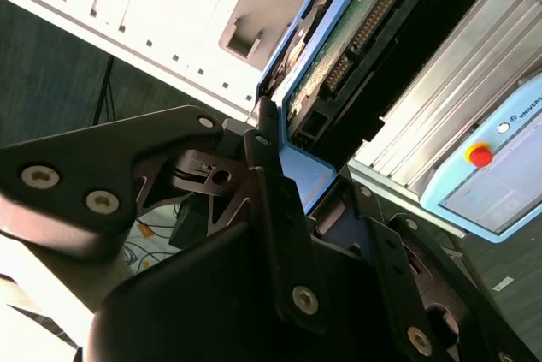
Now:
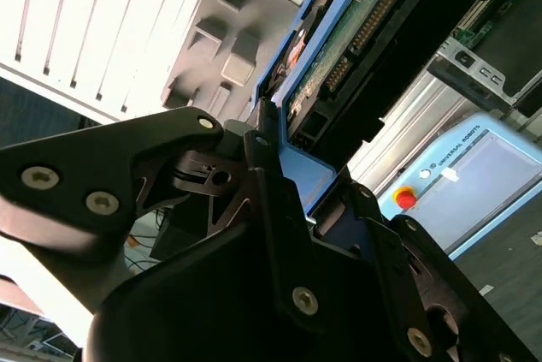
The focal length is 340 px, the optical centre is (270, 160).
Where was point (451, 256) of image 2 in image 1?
[517, 225]
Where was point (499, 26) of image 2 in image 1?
out of view
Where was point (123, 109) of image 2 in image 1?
[175, 58]
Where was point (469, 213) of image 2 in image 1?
out of view
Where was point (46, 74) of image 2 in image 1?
[93, 17]
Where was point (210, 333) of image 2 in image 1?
on the gripper
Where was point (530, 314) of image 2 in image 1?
out of view
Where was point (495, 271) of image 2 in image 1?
[516, 263]
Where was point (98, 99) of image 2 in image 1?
[149, 47]
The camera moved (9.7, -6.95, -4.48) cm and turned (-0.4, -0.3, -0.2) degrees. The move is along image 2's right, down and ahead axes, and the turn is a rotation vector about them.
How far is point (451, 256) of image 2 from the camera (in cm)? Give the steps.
In image 1: (517, 225)
Lens distortion: small
Corrected for the turn = (517, 225) rotated by (0.4, 0.3, 0.2) degrees = (519, 224)
Disparity in x = 519 - 451 = 68 px
Pixels from centre = 519 - 270 = 249 px
Depth = (focal length × move right - pixels from centre × move ahead) / disparity = (340 × 9.7 - 249 × (-4.48)) / 68 = (3298 - (-1115.52)) / 68 = 4413.52 / 68 = 64.9 cm
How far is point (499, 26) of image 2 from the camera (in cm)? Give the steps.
In image 1: out of view, so can't triangulate
Estimated depth ≈ 42.5 cm
